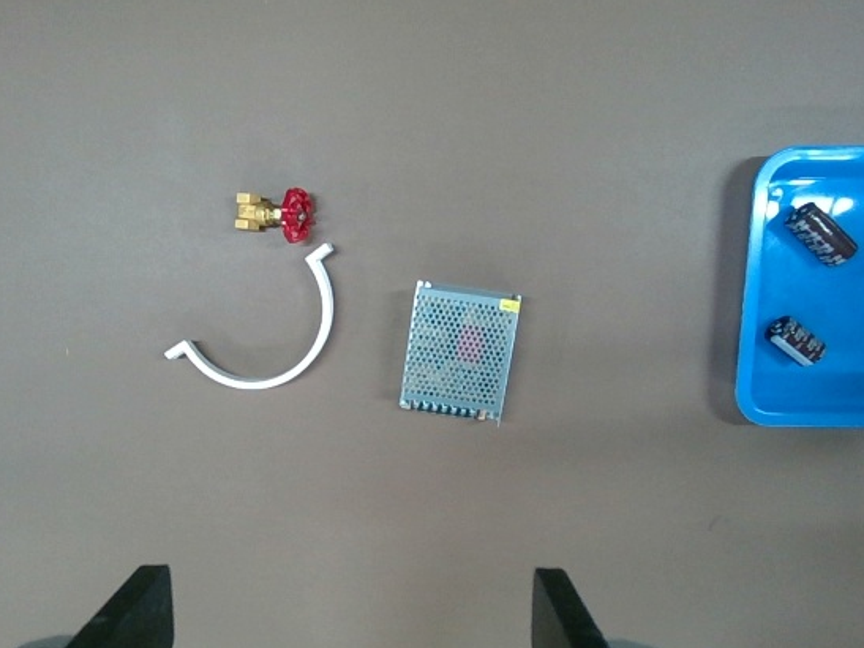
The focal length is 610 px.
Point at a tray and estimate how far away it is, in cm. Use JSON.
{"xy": [844, 301], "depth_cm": 60.6}
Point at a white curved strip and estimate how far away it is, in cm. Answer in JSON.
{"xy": [187, 348], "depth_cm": 61.1}
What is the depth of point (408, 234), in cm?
61.0
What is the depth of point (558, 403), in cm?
63.2
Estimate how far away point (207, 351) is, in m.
0.635
